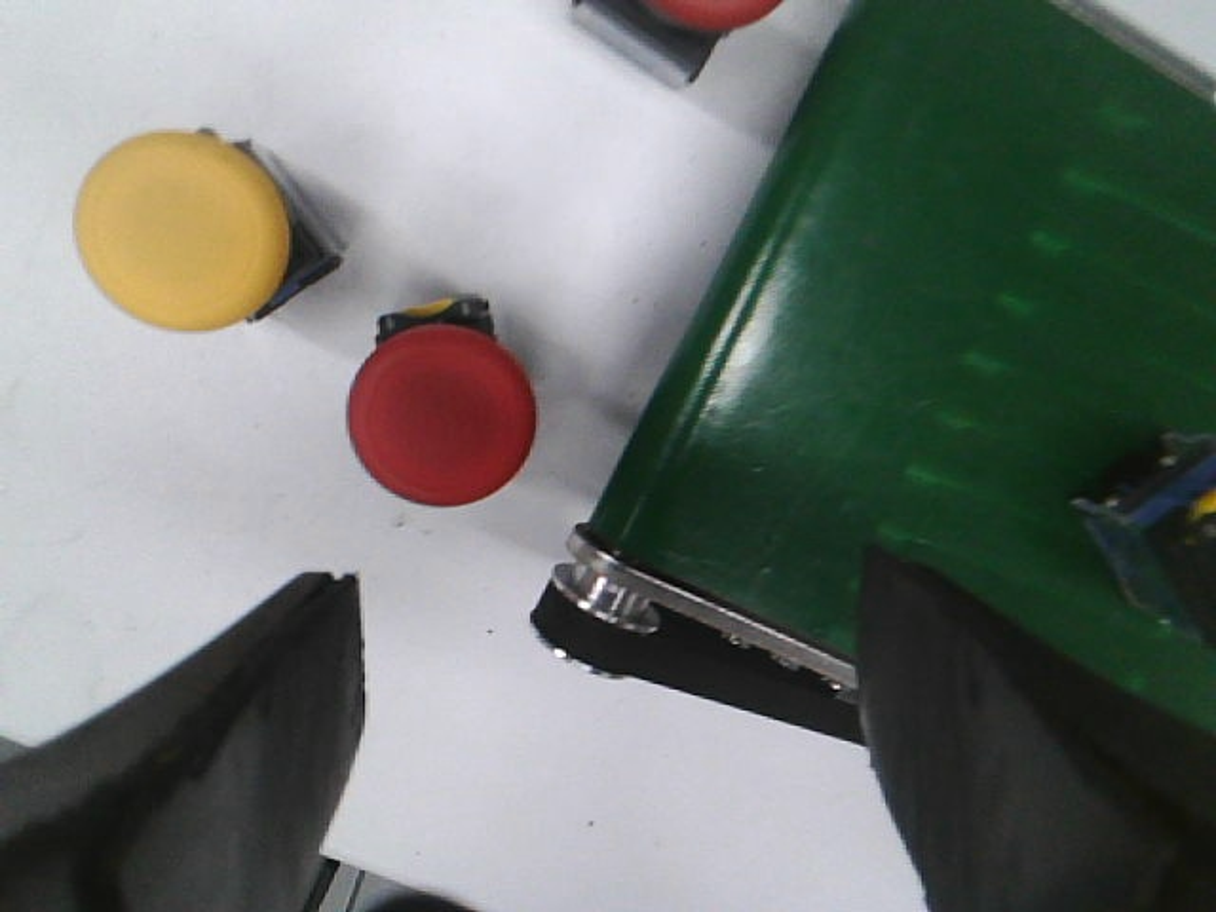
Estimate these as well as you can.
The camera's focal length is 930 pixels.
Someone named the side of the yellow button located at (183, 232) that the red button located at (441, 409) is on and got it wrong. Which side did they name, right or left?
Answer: Left.
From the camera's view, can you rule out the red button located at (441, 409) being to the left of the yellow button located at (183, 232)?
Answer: Yes.
